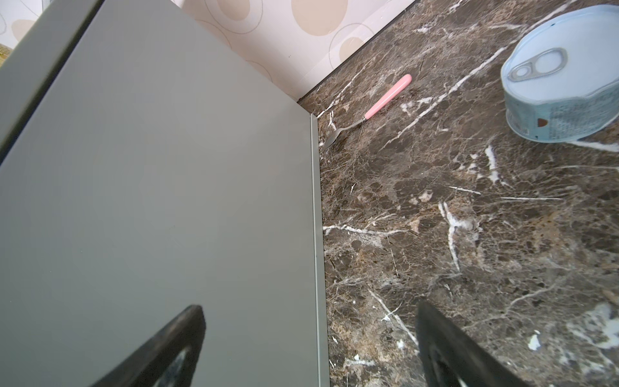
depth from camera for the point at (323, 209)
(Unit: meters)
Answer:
It's about 0.380 m away.
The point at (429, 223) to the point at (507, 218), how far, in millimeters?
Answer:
The distance is about 69 mm.
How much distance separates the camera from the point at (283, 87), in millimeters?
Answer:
Approximately 556 mm.
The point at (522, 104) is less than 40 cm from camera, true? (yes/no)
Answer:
yes
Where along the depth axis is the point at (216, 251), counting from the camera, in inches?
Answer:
It's about 9.0 in away.
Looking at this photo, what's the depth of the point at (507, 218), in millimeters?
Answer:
It's about 209 mm away.
